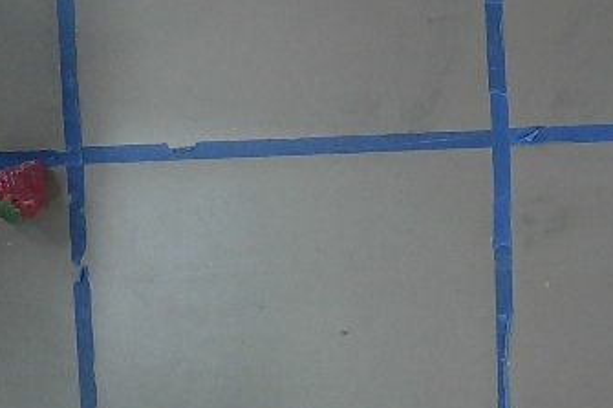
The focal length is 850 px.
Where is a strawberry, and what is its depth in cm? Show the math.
Position in the image: (19, 189)
Endpoints: (10, 169), (25, 218)
Size in the image = √((25 - 10)² + (218 - 169)²) = 51 px
Physical size ≈ 2.8 cm
Distance = focal length · physical size / size in the image = 850 · 2.8 / 51 = 46.7 cm
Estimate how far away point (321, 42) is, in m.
0.479
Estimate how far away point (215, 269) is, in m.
0.488
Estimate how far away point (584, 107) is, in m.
0.479
